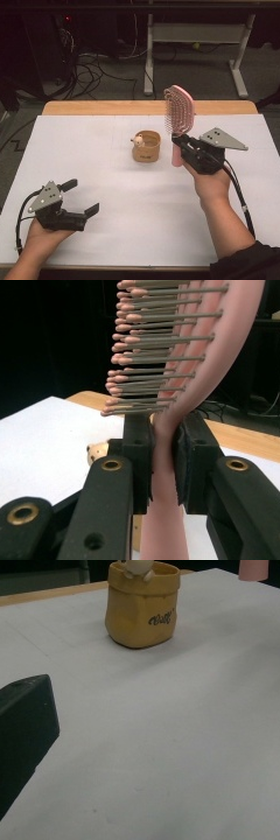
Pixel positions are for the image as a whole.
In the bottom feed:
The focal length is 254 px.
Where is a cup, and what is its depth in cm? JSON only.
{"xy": [141, 609], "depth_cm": 26.1}
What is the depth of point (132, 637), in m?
0.277
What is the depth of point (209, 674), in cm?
26.3
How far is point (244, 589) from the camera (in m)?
0.541
